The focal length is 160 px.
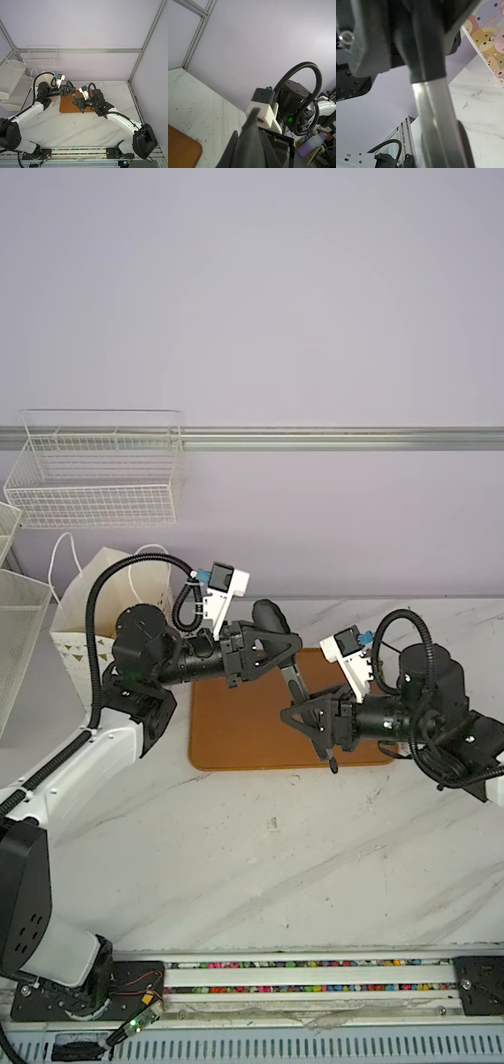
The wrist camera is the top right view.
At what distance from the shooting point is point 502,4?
255mm

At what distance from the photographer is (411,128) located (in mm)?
686

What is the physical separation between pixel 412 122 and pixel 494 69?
45.4 centimetres

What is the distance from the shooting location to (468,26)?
29.1 cm

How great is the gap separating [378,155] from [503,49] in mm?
394

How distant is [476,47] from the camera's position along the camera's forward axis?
1.054 ft

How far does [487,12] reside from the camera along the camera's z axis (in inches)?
10.54

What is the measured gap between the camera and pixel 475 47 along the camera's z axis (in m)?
0.33

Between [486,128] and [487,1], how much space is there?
0.29m

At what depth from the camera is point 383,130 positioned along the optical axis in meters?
0.79

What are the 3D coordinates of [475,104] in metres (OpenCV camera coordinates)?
(0.179, 0.062, 0.478)

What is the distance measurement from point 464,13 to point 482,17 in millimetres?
262

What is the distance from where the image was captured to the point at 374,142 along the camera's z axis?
0.81m

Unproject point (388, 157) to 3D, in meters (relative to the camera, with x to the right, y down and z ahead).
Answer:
(-0.077, 0.184, 0.446)

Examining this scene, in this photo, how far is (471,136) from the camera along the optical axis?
41.7 centimetres

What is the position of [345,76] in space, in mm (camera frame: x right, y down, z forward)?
(-85, -7, 216)
